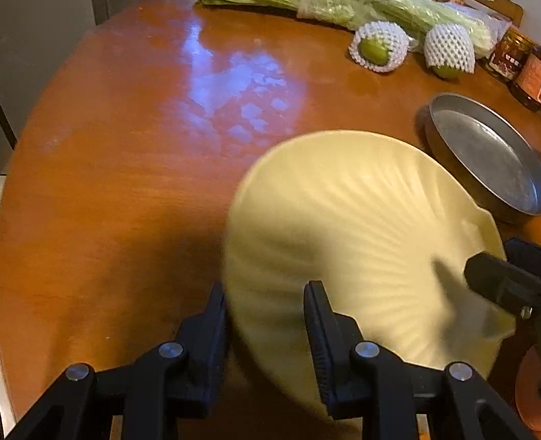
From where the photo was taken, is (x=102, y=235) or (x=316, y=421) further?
(x=102, y=235)

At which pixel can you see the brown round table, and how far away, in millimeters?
[131, 139], 182 millimeters

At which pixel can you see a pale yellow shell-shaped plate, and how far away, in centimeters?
[355,230], 15.4 centimeters

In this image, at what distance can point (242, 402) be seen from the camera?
0.360 feet

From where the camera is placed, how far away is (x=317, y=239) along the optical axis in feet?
0.477

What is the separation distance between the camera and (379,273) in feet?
0.476

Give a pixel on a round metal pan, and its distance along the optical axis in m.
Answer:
[488, 159], 0.224 m

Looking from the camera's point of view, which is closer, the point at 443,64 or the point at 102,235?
the point at 102,235

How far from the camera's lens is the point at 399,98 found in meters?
0.255

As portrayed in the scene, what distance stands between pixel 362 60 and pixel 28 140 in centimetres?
30.6

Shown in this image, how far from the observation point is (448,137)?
0.748ft

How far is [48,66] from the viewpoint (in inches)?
25.23

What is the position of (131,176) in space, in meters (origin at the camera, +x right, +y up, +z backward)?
(-0.079, 0.024, -0.165)

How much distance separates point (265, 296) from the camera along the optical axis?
0.120 meters

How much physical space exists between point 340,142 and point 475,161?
0.146 metres

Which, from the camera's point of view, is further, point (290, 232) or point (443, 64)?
point (443, 64)

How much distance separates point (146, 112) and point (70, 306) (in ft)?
0.461

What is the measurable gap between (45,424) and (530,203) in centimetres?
32.2

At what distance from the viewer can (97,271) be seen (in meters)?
0.131

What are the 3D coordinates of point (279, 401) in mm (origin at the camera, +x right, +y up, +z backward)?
(4, -74, -112)
